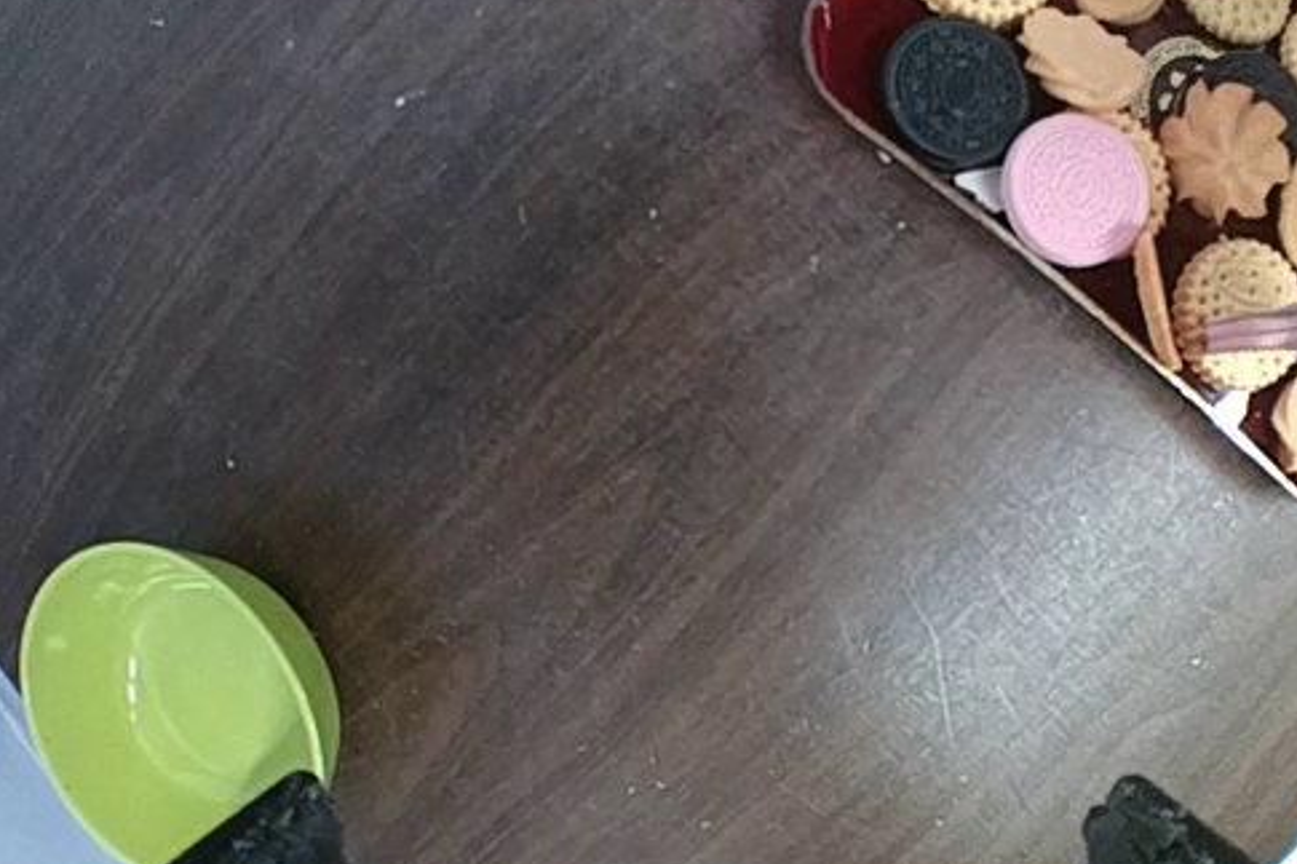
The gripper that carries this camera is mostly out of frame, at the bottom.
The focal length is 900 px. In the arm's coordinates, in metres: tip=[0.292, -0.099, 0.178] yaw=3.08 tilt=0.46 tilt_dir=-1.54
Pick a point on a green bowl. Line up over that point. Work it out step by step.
Green bowl: at (180, 694)
Where the gripper would land: (742, 574)
Error right in the picture: about -0.187 m
Error up in the picture: about -0.049 m
Picture right, in the arm's axes = (cos(yaw), sin(yaw)) = (cos(3.08), sin(3.08)) = (-0.998, 0.062)
Picture up, in the arm's axes = (-sin(yaw), cos(yaw)) = (-0.062, -0.998)
Move = error right * picture right + error up * picture up = -0.187 * (-0.998, 0.062) + (-0.049) * (-0.062, -0.998) = (0.190, 0.037) m
New position = tip + move = (0.292, -0.099) + (0.190, 0.037) = (0.482, -0.062) m
Length of the move = sqrt(0.190^2 + 0.037^2) = 0.194 m
Already lined up (within 0.02 m)? 0.194 >= 0.02, so no
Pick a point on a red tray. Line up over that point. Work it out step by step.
Red tray: at (862, 6)
Where the gripper would land: (742, 574)
Error right in the picture: about 0.037 m
Error up in the picture: about 0.170 m
Picture right, in the arm's axes = (cos(yaw), sin(yaw)) = (cos(3.08), sin(3.08)) = (-0.998, 0.062)
Picture up, in the arm's axes = (-sin(yaw), cos(yaw)) = (-0.062, -0.998)
Move = error right * picture right + error up * picture up = 0.037 * (-0.998, 0.062) + 0.170 * (-0.062, -0.998) = (-0.047, -0.167) m
New position = tip + move = (0.292, -0.099) + (-0.047, -0.167) = (0.245, -0.266) m
Length of the move = sqrt((-0.047)^2 + (-0.167)^2) = 0.173 m
Already lined up (within 0.02 m)? 0.173 >= 0.02, so no
